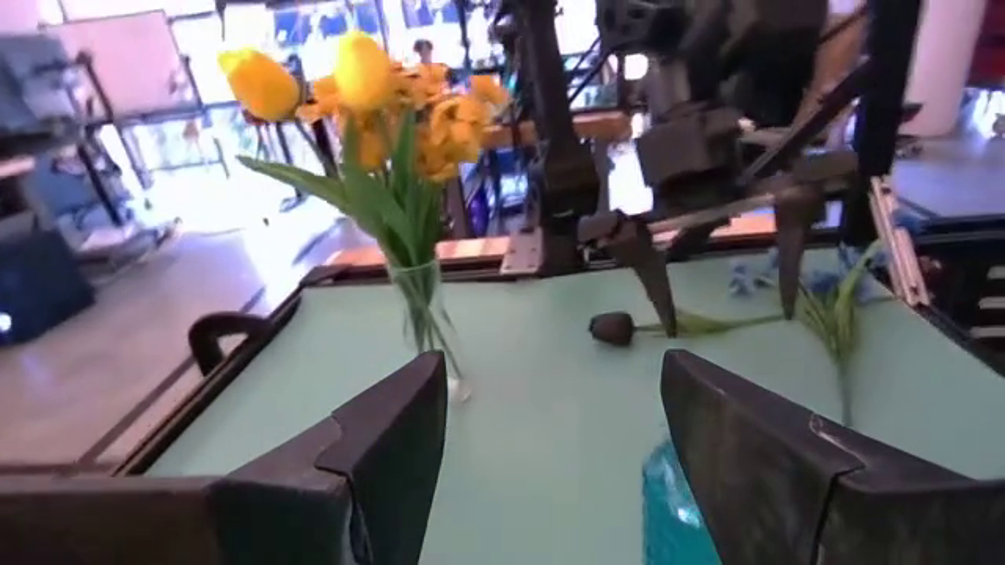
To drag the blue vase toward the middle of the image, which side of it do you hold, right or left?
1) right
2) left
2
Someone named the side of the flower near (263, 83) that the blue vase is on and got it right. Which side did they name, right or left?
1) right
2) left
1
A person stands in front of the camera, facing it. Which of their hands, left or right, is nearer to the flower near (263, 83)?
1) left
2) right
2
